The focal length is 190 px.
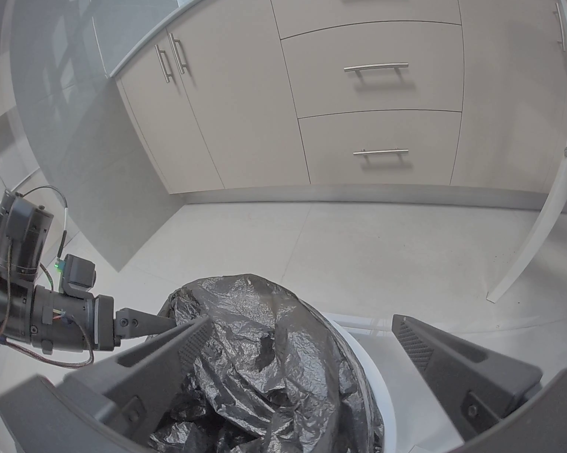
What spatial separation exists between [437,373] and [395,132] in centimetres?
54.7

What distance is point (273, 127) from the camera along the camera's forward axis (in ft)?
1.797

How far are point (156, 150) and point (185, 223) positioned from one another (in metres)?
0.379

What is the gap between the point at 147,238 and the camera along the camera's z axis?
0.864m

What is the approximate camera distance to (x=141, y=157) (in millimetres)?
794

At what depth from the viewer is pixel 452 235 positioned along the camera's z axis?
1.478ft

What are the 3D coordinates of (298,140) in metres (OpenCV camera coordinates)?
(0.042, -0.261, 0.551)

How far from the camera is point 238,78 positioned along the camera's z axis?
1.554 feet

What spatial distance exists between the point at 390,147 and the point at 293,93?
30.8 centimetres

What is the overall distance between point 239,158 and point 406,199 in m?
0.620

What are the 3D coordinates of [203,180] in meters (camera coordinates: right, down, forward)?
(-0.353, -0.201, 0.810)

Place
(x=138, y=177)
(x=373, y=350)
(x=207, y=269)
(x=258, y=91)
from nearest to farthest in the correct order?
(x=373, y=350)
(x=258, y=91)
(x=207, y=269)
(x=138, y=177)

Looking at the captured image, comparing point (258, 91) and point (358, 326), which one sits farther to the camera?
point (258, 91)

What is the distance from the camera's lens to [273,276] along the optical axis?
52.7 cm

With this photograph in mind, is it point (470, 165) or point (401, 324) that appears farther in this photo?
point (470, 165)

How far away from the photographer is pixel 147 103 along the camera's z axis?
619 mm

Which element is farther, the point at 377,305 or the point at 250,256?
the point at 250,256

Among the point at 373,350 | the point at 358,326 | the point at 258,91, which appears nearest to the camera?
the point at 373,350

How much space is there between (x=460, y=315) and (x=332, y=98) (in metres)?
0.606

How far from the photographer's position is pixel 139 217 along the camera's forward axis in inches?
32.30

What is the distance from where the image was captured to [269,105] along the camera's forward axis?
506 mm

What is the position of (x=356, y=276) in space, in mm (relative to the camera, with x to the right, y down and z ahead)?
(182, 126, 457)

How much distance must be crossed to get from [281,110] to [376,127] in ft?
0.886
